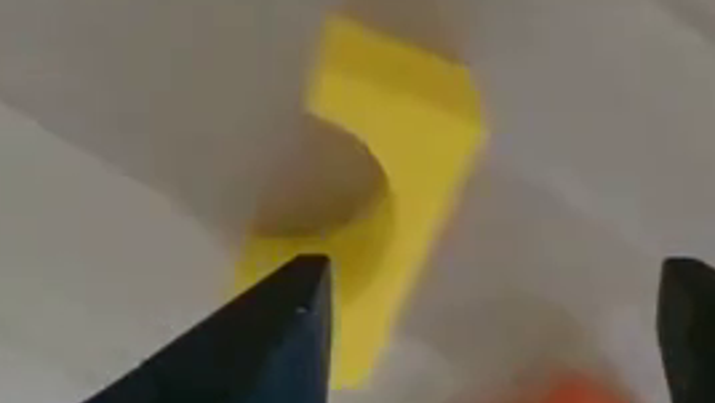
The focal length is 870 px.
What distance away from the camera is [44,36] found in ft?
0.560

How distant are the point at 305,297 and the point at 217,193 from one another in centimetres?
10.3

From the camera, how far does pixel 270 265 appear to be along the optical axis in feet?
0.630

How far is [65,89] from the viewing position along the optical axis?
0.176 metres

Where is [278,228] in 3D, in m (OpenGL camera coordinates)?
(-0.017, -0.006, -0.191)

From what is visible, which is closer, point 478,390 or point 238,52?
point 238,52

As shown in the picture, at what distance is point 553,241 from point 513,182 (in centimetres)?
1.8

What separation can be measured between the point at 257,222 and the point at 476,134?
61 millimetres

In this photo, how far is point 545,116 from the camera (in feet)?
0.584

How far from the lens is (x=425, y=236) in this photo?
0.159 metres

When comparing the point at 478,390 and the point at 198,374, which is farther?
the point at 478,390

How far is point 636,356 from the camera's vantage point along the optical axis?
0.681 ft

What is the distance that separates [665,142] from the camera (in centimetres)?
18.1

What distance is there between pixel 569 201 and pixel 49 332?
0.394ft

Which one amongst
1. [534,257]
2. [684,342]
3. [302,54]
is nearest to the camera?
[684,342]

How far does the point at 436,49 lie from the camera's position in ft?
0.563

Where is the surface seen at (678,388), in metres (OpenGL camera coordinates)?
(0.037, -0.021, -0.097)
